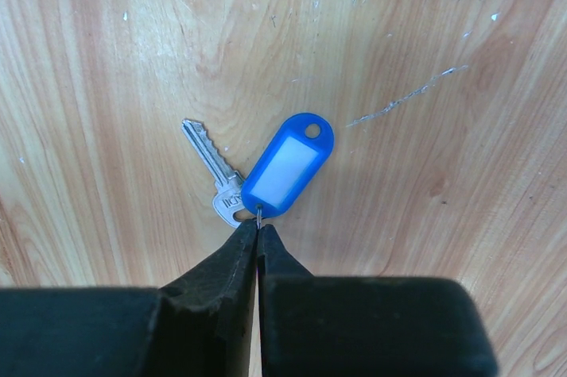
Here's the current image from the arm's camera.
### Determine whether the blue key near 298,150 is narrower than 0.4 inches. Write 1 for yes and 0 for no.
0

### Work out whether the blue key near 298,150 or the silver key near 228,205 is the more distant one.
the silver key

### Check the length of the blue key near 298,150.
roughly 1.9 inches

